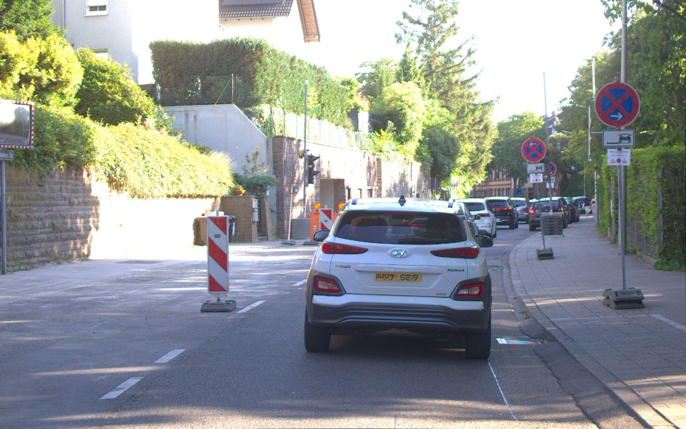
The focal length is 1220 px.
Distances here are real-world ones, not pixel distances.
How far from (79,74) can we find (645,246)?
18.0 m

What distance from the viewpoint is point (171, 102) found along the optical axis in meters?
48.4

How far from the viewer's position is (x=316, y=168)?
4726 centimetres

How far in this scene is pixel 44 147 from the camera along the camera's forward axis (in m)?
26.0

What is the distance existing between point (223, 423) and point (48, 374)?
9.63 feet

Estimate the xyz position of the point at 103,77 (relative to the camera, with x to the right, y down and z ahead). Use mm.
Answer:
(-8804, -4900, 45376)

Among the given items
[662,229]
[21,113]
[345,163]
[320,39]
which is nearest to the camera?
[21,113]

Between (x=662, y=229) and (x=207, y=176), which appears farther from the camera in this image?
(x=207, y=176)

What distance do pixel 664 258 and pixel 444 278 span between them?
16.8 m

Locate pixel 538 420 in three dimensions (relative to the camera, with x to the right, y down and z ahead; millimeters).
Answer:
(1441, 1519, 8922)

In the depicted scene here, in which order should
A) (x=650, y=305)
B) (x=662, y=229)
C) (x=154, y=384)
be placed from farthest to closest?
(x=662, y=229)
(x=650, y=305)
(x=154, y=384)

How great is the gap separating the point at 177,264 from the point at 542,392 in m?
18.4

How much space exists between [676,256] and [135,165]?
13682mm

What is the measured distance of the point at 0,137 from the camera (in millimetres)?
23436

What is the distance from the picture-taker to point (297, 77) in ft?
167

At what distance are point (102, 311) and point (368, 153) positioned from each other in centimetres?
4336

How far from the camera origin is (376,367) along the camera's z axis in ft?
36.7

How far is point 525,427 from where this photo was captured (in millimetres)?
8625

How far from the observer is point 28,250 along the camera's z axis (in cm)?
2519

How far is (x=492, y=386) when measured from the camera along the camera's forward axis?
34.0 feet

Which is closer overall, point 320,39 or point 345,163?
point 345,163

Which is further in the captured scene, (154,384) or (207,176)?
(207,176)

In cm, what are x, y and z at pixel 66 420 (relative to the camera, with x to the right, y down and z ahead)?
(-189, 144, 845)
